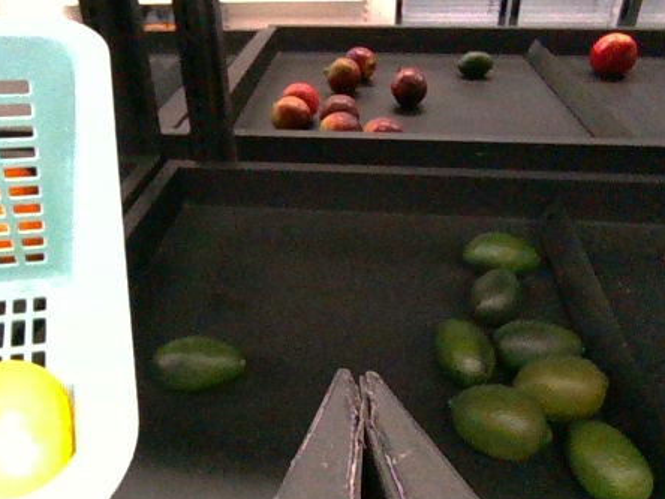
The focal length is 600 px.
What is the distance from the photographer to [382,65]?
1.499 meters

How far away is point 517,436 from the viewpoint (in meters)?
0.525

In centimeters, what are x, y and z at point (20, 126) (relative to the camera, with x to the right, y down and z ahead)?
(-18.5, -7.3, 34.6)

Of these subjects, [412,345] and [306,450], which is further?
[412,345]

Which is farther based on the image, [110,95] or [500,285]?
[500,285]

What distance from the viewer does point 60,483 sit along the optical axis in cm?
17.3

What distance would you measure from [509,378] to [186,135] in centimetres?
68.2

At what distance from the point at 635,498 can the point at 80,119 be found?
0.503m

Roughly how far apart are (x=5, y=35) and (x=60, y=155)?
0.076 metres

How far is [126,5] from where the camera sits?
34.52 inches

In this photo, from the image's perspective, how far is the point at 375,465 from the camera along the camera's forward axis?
82 millimetres

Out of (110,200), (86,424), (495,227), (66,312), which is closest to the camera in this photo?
(86,424)

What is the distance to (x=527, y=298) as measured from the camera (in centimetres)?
74.8

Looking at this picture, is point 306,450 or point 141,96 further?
point 141,96

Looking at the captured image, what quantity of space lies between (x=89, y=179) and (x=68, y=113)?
10.5cm

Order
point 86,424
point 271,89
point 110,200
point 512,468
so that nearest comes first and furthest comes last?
point 86,424 < point 110,200 < point 512,468 < point 271,89

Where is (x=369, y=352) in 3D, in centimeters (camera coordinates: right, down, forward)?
(4.1, 11.7, 67.3)

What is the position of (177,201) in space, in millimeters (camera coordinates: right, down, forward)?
(-242, -75, 924)

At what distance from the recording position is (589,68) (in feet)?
4.738

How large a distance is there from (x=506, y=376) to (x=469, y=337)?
0.058m

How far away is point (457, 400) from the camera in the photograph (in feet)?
1.854

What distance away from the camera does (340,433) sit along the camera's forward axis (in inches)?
3.18

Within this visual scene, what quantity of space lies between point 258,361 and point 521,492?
0.969 feet
